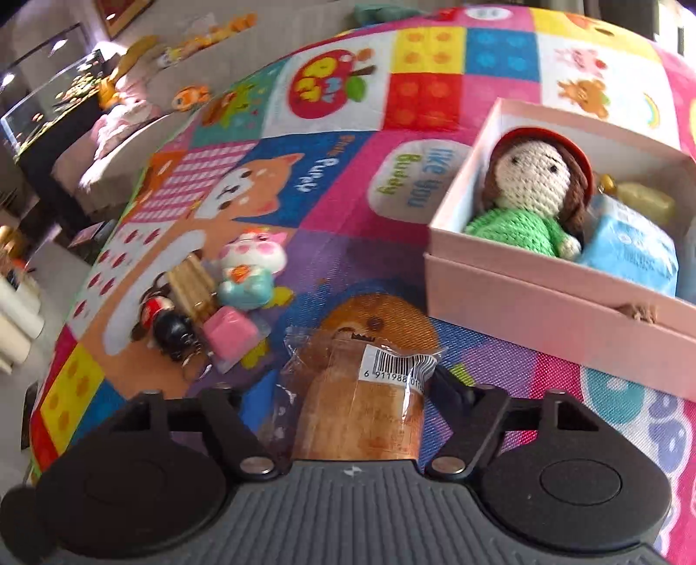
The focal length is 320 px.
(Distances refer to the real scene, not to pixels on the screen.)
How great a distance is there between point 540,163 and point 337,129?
30.3 centimetres

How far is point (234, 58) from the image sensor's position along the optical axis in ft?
3.562

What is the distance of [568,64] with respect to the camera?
0.259 metres

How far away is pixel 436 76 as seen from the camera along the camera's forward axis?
33.4 cm

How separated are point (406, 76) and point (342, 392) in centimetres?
40.0

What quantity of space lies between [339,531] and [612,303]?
0.137 m

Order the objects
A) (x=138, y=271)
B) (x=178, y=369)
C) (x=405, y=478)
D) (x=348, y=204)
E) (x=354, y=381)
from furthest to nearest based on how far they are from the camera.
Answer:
(x=138, y=271)
(x=348, y=204)
(x=178, y=369)
(x=354, y=381)
(x=405, y=478)

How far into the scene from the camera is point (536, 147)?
0.163 metres

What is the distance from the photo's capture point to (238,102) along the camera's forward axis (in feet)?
1.562

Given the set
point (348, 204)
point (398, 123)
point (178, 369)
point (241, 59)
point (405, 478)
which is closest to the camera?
point (405, 478)

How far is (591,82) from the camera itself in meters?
0.249

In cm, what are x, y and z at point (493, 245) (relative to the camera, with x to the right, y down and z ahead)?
(5.8, -2.0, 12.6)

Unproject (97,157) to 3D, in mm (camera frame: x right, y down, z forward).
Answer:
(-1515, -803, 1338)

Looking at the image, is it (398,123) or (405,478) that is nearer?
(405,478)

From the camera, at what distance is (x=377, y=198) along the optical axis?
274 mm

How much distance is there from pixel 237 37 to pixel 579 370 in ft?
5.189

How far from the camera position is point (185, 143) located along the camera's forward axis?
53.2cm

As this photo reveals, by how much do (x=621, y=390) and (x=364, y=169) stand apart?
292mm

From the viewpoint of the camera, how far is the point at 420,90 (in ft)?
1.129

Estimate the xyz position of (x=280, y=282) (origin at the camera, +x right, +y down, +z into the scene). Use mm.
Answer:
(-54, -9, 234)

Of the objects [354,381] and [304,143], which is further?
[304,143]

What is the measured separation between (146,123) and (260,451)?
2.073 meters

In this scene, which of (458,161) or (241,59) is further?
(241,59)
